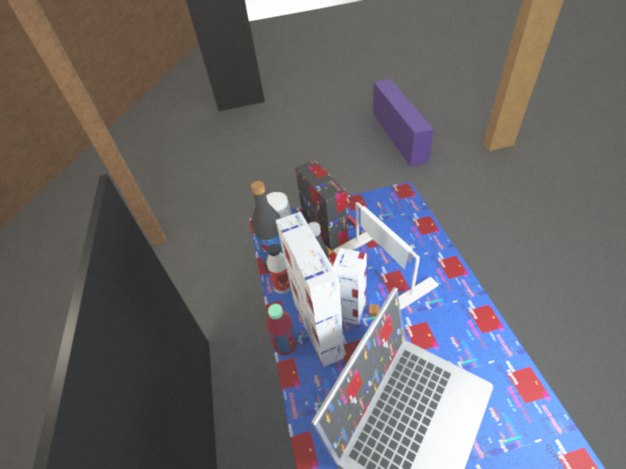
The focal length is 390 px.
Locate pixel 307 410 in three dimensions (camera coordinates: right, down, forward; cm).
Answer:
(-1.3, 38.5, 84.2)

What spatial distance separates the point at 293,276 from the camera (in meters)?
0.835

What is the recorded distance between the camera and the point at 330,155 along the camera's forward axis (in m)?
2.657

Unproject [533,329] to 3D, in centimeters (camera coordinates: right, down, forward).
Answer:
(95.1, 41.0, 166.7)

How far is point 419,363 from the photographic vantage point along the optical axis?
2.883ft

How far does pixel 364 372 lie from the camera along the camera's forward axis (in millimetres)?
756

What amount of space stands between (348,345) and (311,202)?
1.334 ft

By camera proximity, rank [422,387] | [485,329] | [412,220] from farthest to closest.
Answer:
[412,220], [485,329], [422,387]

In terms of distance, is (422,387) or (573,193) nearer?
(422,387)

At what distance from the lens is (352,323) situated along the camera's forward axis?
3.198 ft

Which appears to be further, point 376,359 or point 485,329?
point 485,329

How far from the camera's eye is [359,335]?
952 mm

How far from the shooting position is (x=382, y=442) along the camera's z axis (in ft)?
2.544

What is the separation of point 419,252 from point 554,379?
3.018 ft

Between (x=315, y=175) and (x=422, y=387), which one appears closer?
(x=422, y=387)

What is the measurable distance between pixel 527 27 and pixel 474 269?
126.9 cm

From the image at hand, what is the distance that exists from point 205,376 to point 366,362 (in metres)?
1.017

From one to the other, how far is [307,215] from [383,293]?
0.342 meters

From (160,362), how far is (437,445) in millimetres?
766

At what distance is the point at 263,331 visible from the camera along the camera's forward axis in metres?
1.779

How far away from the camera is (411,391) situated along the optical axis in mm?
838

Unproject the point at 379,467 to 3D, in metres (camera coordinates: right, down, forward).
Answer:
(0.128, 0.450, 0.747)

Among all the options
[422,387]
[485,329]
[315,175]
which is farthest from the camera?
[315,175]
